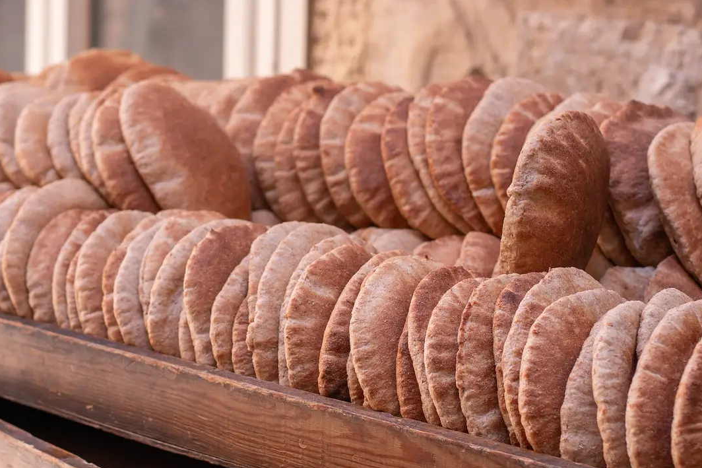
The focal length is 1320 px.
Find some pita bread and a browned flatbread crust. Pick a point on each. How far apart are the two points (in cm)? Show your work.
Pita bread: at (524, 327), depth ≈ 110.4 cm
Browned flatbread crust: at (551, 203), depth ≈ 121.7 cm
Difference across the image ≈ 11.6 cm
Depth difference = 121.7 - 110.4 = 11.3 cm
Distance = sqrt(difference across the image^2 + depth difference^2) = sqrt(11.6^2 + 11.3^2) = 16.2 cm
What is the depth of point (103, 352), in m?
1.429
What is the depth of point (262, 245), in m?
1.358
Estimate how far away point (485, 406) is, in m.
1.131
